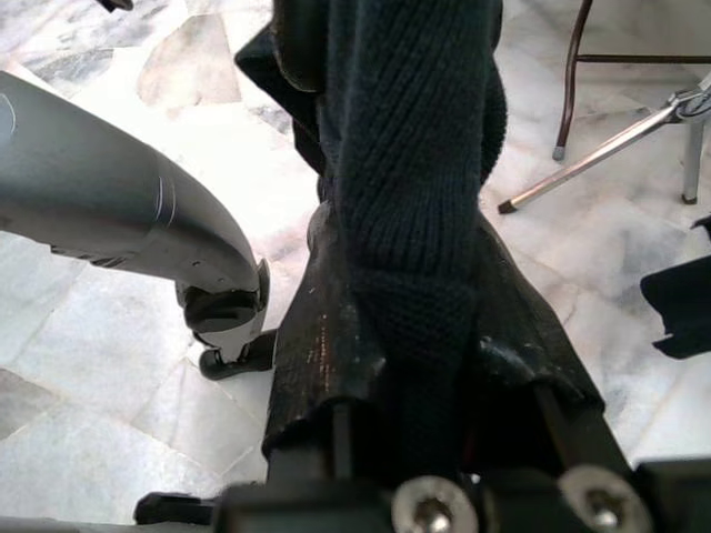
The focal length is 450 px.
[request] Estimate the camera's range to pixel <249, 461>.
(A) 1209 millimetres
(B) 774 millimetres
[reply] (B) 774 millimetres
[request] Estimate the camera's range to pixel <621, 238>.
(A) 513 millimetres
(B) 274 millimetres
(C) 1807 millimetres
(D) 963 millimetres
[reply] (D) 963 millimetres
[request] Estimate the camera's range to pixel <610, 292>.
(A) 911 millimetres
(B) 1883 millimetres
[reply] (A) 911 millimetres
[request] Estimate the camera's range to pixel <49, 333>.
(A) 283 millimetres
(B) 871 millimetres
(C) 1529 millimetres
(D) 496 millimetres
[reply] (B) 871 millimetres
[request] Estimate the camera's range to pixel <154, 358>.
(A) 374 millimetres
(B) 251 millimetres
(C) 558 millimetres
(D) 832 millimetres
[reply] (D) 832 millimetres
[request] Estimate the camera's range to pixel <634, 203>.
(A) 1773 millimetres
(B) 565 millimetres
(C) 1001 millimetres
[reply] (C) 1001 millimetres
